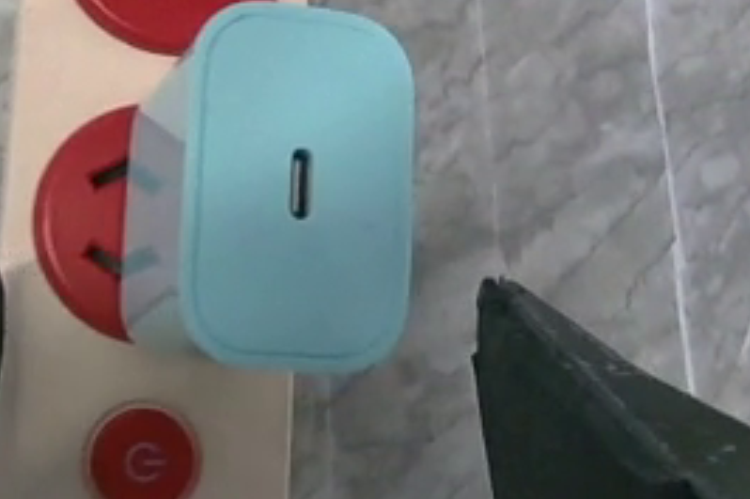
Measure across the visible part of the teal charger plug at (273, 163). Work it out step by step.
True span ≈ 4.2 cm
Endpoints: (260, 368), (284, 3)
Apparent span = √((284 - 260)² + (368 - 3)²) = 366 px
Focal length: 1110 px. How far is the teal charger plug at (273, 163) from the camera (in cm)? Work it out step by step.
Depth = focal length · true span / apparent span = 1110 · 4.2 / 366 = 12.7 cm
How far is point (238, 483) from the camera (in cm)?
16.5
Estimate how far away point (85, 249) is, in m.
0.161
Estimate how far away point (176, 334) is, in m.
0.127
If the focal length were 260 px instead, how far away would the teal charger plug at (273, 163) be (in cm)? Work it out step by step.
Depth = focal length · true span / apparent span = 260 · 4.2 / 366 = 3.0 cm
